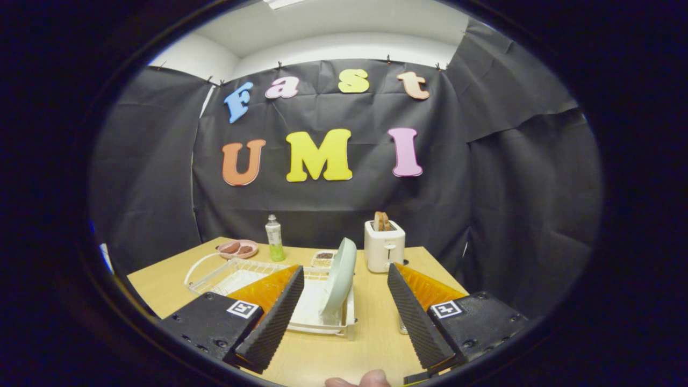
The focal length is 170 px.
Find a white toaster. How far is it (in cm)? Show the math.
Pixel: (384, 246)
Opposite edges: (364, 245), (405, 245)
Size in pixels = 405 − 364 = 41 px
Actual size ≈ 13.3 cm
Distance = focal length × actual size ÷ size in pixels = 170 × 13.3 ÷ 41 = 55.1 cm
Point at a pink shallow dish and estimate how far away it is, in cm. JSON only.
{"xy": [237, 249], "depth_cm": 65.4}
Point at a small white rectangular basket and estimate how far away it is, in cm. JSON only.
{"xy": [324, 259], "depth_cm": 64.3}
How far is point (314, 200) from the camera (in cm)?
89.1
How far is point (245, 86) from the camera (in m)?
0.780
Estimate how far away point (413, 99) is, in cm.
89.0
